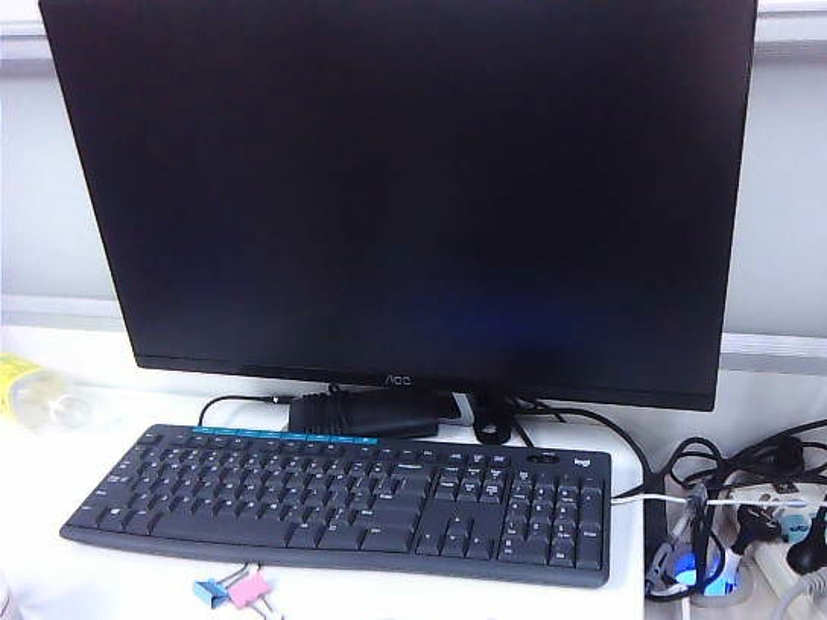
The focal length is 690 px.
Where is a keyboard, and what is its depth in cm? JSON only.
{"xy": [268, 497], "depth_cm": 57.4}
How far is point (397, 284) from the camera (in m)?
0.575
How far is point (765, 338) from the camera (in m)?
0.668
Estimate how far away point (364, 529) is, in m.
0.541
